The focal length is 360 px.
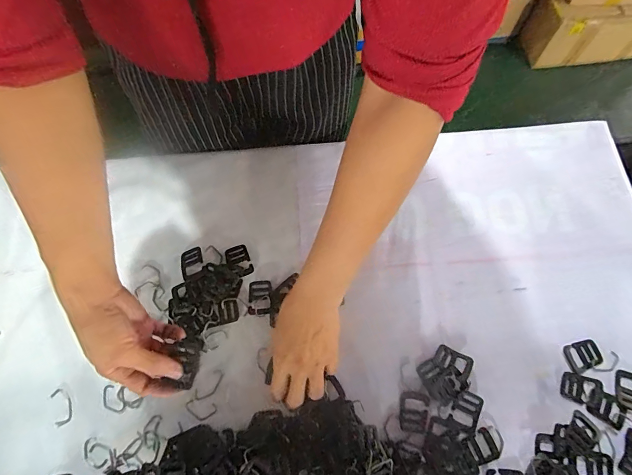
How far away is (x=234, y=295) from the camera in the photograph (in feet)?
1.54

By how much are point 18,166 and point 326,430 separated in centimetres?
38.0

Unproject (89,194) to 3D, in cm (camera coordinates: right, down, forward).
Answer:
(-20.2, -3.8, 32.7)

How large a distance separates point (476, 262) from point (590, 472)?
0.841 feet

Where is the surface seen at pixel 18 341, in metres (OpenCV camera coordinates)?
(-0.378, 0.132, 0.466)

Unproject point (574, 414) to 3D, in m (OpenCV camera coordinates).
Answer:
(0.297, 0.204, 0.399)

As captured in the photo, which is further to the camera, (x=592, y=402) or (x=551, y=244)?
(x=551, y=244)

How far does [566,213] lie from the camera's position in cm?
49.6

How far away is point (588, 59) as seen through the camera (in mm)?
1511

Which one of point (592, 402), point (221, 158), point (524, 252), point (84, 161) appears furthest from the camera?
point (221, 158)

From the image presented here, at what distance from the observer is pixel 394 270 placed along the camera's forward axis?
47.9 cm

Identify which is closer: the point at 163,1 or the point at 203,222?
the point at 163,1

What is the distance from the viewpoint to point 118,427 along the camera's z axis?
0.42m

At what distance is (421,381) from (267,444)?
191 millimetres

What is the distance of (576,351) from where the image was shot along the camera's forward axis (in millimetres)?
422

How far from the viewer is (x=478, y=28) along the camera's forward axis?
215mm

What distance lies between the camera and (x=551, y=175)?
518mm

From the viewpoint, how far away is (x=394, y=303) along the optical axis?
465 mm

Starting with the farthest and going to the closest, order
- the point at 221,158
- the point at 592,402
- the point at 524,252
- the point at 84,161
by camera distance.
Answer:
the point at 221,158 → the point at 524,252 → the point at 592,402 → the point at 84,161

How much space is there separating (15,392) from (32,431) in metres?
0.06

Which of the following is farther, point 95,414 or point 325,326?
point 95,414

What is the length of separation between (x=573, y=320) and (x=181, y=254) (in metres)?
0.52

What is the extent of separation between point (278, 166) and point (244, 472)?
1.270ft
